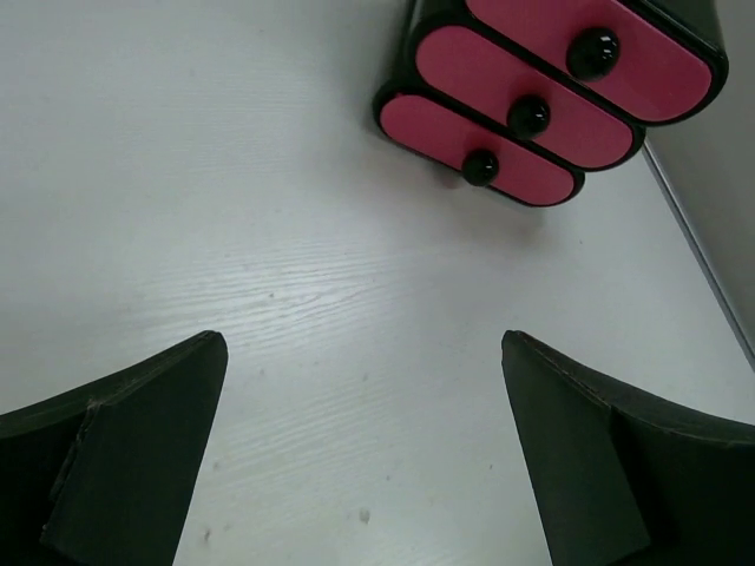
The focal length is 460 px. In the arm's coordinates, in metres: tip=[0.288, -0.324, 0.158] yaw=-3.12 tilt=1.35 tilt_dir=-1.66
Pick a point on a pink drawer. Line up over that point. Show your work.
Pink drawer: pixel (465, 65)
Where the gripper would land: (269, 414)
Gap right in the image ≈ 0.089 m
Gap up in the image ≈ 0.216 m
Image right, in the arm's axes = (cos(yaw), sin(yaw)) = (cos(-3.12), sin(-3.12)) = (-1.000, -0.022)
Image up, in the arm's axes = (-sin(yaw), cos(yaw)) = (0.022, -1.000)
Move = gap right × image right + gap up × image up = 0.089 × (-1.000, -0.022) + 0.216 × (0.022, -1.000) = (-0.084, -0.218) m
Goal = tip + move = (0.288, -0.324) + (-0.084, -0.218) = (0.204, -0.542) m
Distance to move = √((-0.084)² + (-0.218)²) = 0.234 m
Lined up before moving (within 0.02 m)? 0.234 ≥ 0.02, so no
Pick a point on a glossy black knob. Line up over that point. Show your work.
Glossy black knob: pixel (480, 164)
Where the gripper would land: (269, 414)
Gap right in the image ≈ 0.138 m
Gap up in the image ≈ 0.193 m
Image right, in the arm's axes = (cos(yaw), sin(yaw)) = (cos(-3.12), sin(-3.12)) = (-1.000, -0.022)
Image up, in the arm's axes = (-sin(yaw), cos(yaw)) = (0.022, -1.000)
Move = gap right × image right + gap up × image up = 0.138 × (-1.000, -0.022) + 0.193 × (0.022, -1.000) = (-0.134, -0.196) m
Goal = tip + move = (0.288, -0.324) + (-0.134, -0.196) = (0.154, -0.520) m
Distance to move = √((-0.134)² + (-0.196)²) = 0.237 m
Lined up before moving (within 0.02 m)? 0.237 ≥ 0.02, so no
